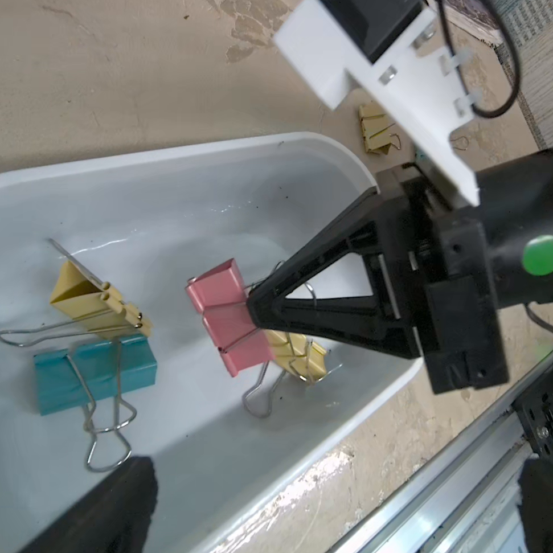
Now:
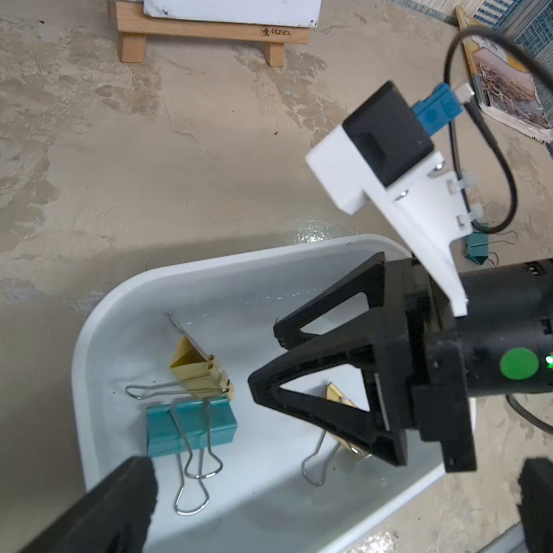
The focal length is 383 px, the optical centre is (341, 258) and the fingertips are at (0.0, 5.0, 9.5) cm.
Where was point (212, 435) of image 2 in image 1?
[124, 380]
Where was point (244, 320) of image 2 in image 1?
[158, 244]
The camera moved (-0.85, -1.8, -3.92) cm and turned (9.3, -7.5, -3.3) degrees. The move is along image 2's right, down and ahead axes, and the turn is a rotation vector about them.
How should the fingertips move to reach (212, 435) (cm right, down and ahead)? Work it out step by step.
Match in image 1: (124, 380)
Lens distortion: small
Without the rotation = (124, 380) rotated by (-9.3, 7.5, 3.3) degrees = (167, 430)
Shift in x = 167 − 212 = -45 px
Pixels from centre = 167 − 341 = -174 px
Depth = (focal length × move right − pixels from centre × move ahead) / shift = (383 × (-0.85) − (-174) × (-3.92)) / (-45) = (-325.55 − 682.08) / (-45) = -1007.63 / (-45) = 22.4 cm
Right of the camera ≈ -7.5 cm
Down from the camera ≈ 9.7 cm
From the fingertips = (right, down, depth) − fingertips = (-7.5, 9.7, 22.4) − (0.0, 5.0, 9.5) = (-7.5, 4.7, 12.9) cm
If I closed now, would that point be between the fingertips? no
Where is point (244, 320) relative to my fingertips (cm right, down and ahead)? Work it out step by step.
Match in image 1: (158, 244)
Lens distortion: small
Without the rotation = (158, 244) rotated by (-9.3, 7.5, 3.3) degrees = (215, 297)
Shift in x = 215 − 244 = -29 px
Pixels from centre = 215 − 341 = -126 px
Depth = (focal length × move right − pixels from centre × move ahead) / shift = (383 × (-0.85) − (-126) × (-3.92)) / (-29) = (-325.55 − 493.92) / (-29) = -819.47 / (-29) = 28.3 cm
Right of the camera ≈ -7.2 cm
Down from the camera ≈ 4.3 cm
From the fingertips = (right, down, depth) − fingertips = (-7.2, 4.3, 28.3) − (0.0, 5.0, 9.5) = (-7.2, -0.7, 18.8) cm
If I closed now, would that point be between the fingertips? no
